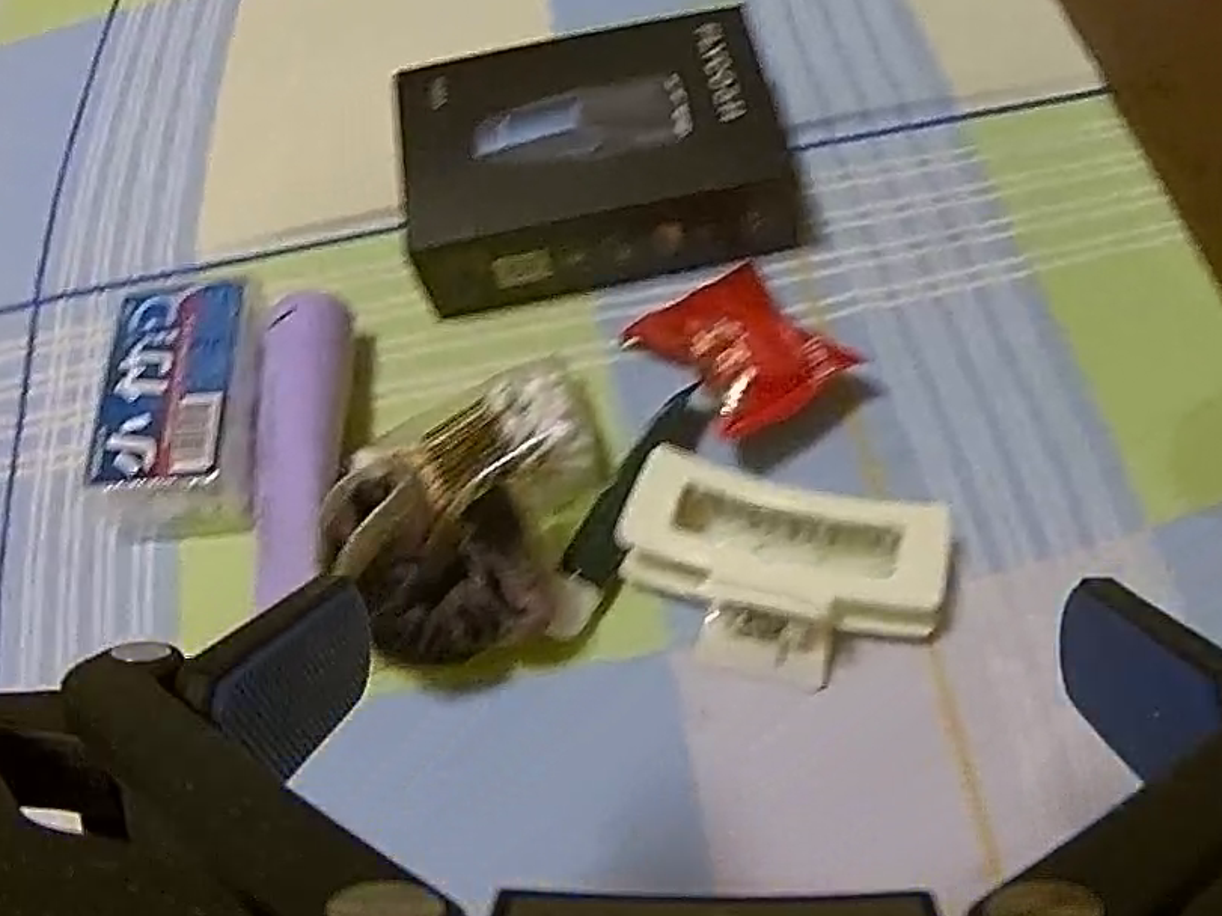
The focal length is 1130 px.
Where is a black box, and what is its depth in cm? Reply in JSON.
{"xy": [597, 158], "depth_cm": 35.3}
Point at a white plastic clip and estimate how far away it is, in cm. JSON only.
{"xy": [793, 550], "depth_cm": 29.5}
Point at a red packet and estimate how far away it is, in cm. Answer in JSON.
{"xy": [748, 347], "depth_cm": 32.8}
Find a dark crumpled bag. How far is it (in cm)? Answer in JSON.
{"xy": [454, 520], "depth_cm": 28.5}
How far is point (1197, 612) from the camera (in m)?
0.299
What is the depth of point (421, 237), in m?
0.341
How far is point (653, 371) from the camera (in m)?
0.357
